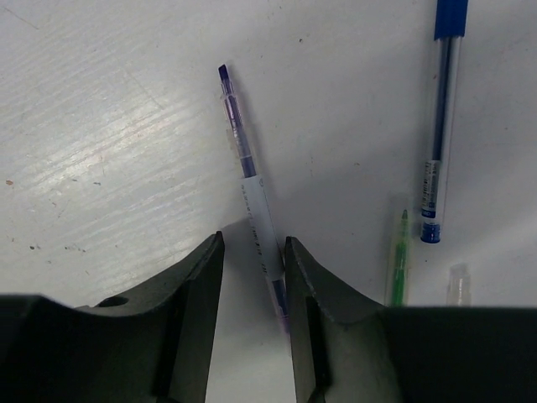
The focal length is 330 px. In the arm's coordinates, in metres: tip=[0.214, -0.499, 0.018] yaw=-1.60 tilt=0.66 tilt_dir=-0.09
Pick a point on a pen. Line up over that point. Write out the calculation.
Pen: at (254, 196)
Going straight down, the gripper lands at: (254, 241)
Gap right in the image: about 0.000 m
Gap up in the image: about 0.021 m
Image right, in the arm's axes = (cos(yaw), sin(yaw)) = (cos(-1.60), sin(-1.60)) = (-0.029, -1.000)
Image up, in the arm's axes = (-sin(yaw), cos(yaw)) = (1.000, -0.029)
Move = gap right * image right + gap up * image up = 0.000 * (-0.029, -1.000) + 0.021 * (1.000, -0.029) = (0.021, -0.001) m
Target = tip + move = (0.214, -0.499) + (0.021, -0.001) = (0.235, -0.500) m
Length of the move = sqrt(0.021^2 + (-0.001)^2) = 0.021 m
Lined up before the move (within 0.02 m)? 0.021 >= 0.02, so no
